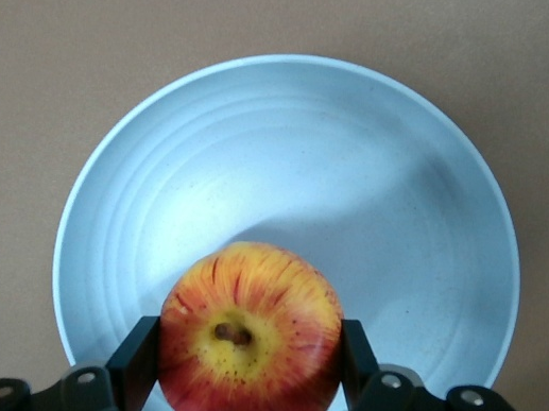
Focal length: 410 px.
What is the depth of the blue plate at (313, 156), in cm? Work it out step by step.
Real size ≈ 18.7 cm
Edge pixels: (68, 199), (515, 238)
Apparent size = sqrt((515 - 68)^2 + (238 - 199)^2) = 449 px
Distance from the camera = focal length * real size / apparent size = 410 * 18.7 / 449 = 17.1 cm
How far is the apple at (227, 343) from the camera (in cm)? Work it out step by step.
Real size ≈ 6.1 cm
Edge pixels: (160, 341), (339, 347)
Apparent size = sqrt((339 - 160)^2 + (347 - 341)^2) = 179 px
Distance from the camera = focal length * real size / apparent size = 410 * 6.1 / 179 = 14.0 cm
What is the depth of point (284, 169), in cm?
19.1
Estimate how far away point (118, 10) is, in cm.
18.8
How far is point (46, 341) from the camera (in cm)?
21.0
